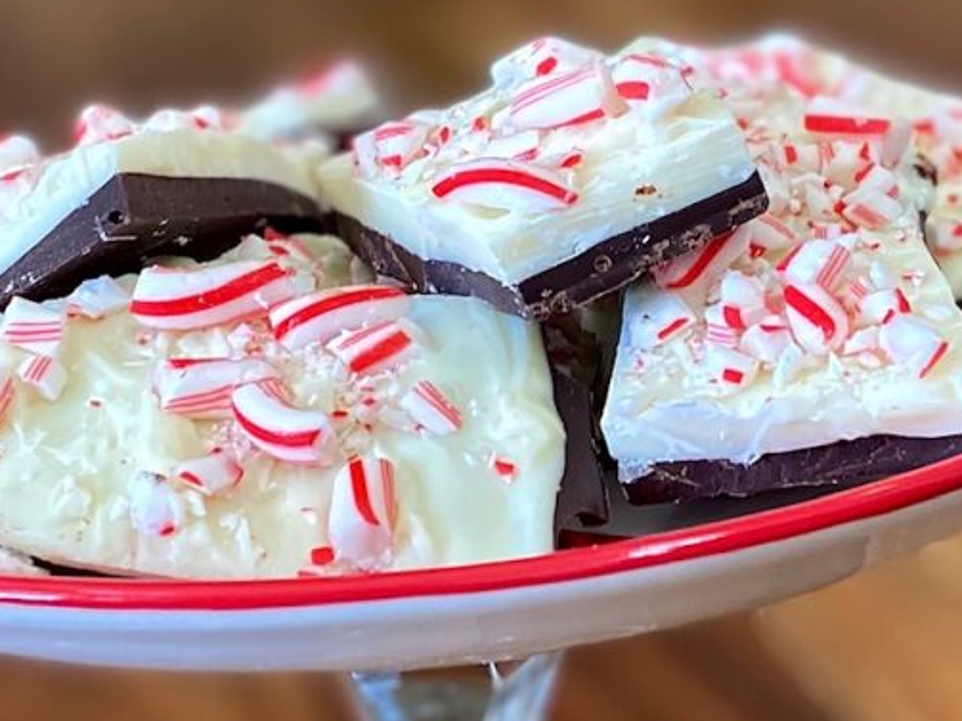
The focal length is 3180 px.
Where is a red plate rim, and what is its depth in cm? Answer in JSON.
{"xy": [389, 584], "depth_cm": 36.6}
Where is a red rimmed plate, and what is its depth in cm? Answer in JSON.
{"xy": [494, 597], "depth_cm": 36.9}
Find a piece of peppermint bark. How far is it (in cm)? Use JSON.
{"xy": [165, 431], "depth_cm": 39.5}
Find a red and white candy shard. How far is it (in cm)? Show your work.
Location: (211, 293)
Edge pixels: (132, 303), (295, 282)
Size in pixels = √((295 − 132)² + (303 − 282)²) = 164 px
Physical size ≈ 2.1 cm
Depth = focal length × physical size / size in pixels = 3180 × 2.1 / 164 = 40.7 cm
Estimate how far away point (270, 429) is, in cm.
39.2
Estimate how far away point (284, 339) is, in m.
0.40
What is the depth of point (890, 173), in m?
0.42
